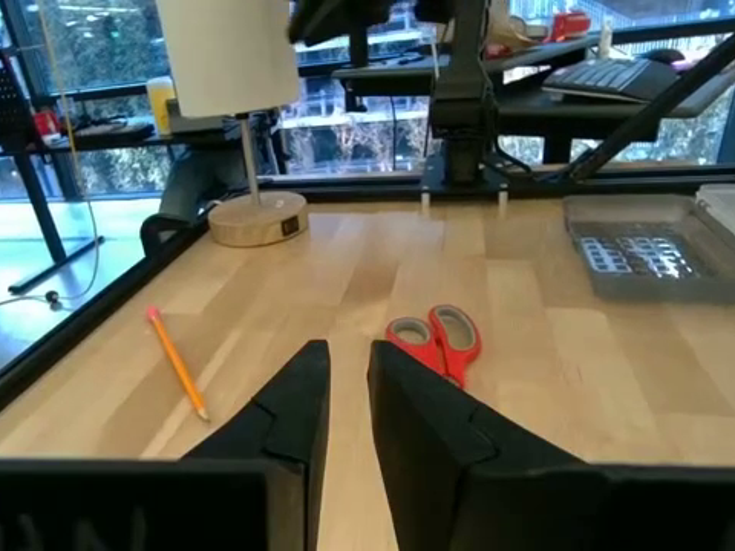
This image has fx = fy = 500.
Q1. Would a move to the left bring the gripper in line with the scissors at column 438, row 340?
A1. No

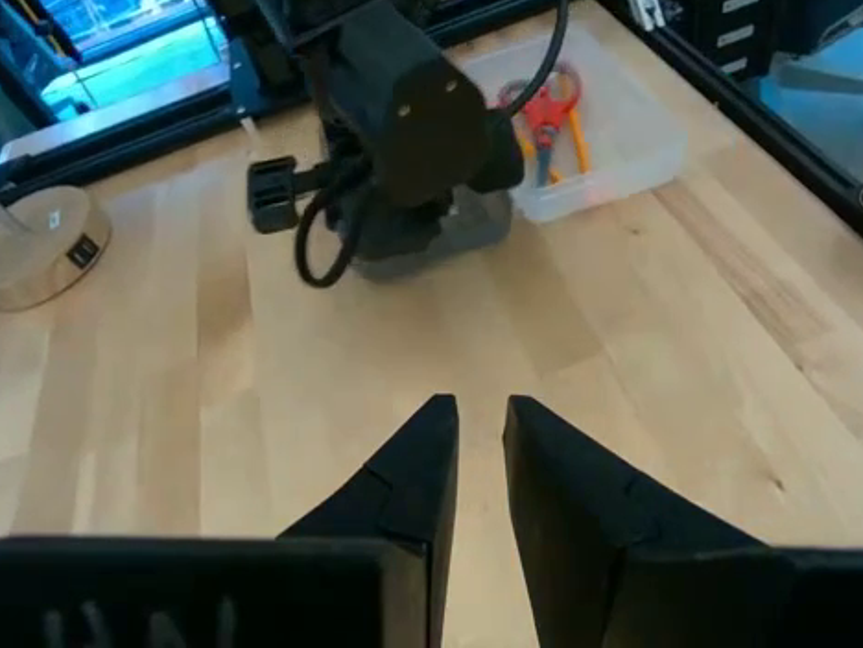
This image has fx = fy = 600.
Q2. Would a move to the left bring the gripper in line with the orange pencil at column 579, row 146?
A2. No

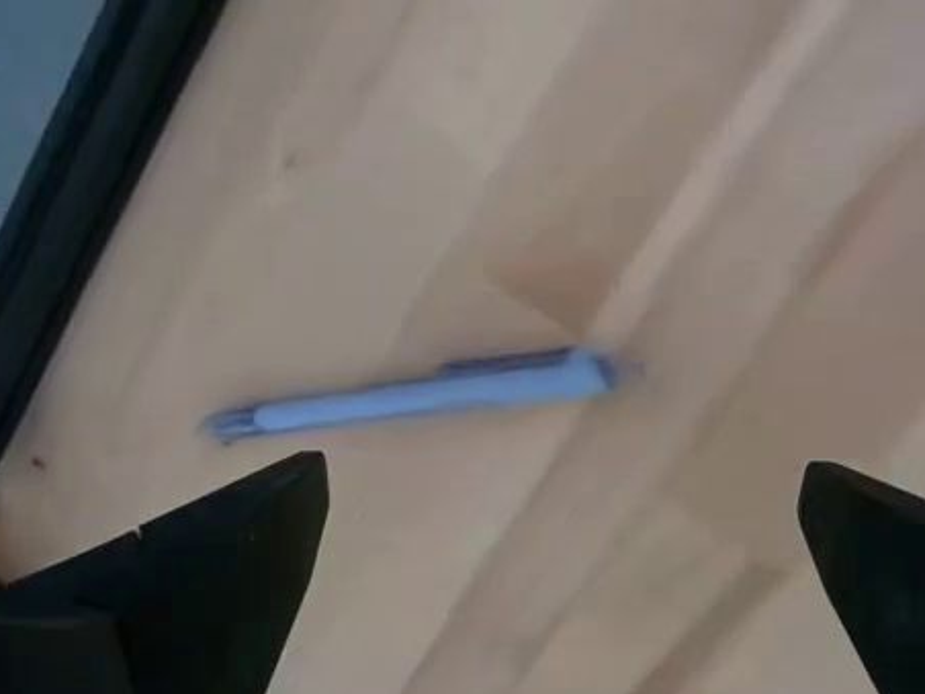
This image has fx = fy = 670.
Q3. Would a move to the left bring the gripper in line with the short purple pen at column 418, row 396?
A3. Yes

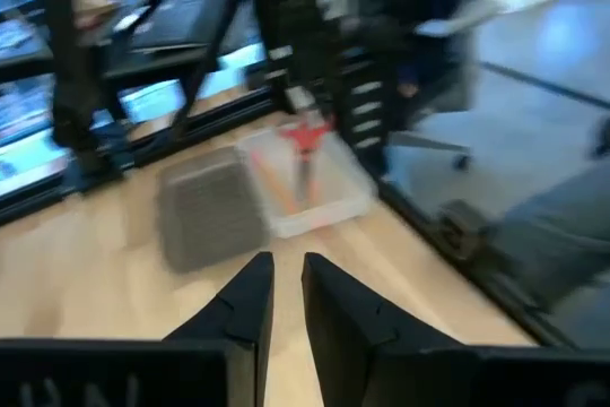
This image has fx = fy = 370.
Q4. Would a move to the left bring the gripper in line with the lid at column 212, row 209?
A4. Yes

